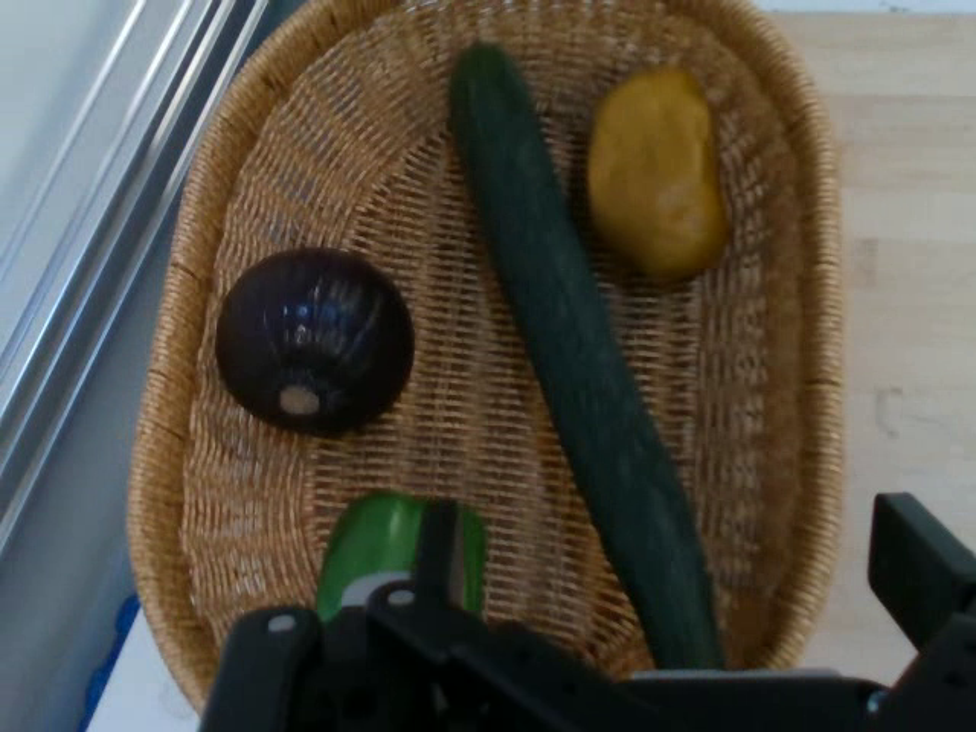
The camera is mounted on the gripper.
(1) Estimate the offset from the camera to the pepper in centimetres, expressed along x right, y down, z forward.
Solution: -3.2, 6.8, 33.4
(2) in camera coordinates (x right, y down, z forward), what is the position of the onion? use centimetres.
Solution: -6.8, -1.1, 35.6
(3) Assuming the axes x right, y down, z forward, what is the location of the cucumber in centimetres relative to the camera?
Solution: 3.8, -0.2, 35.7
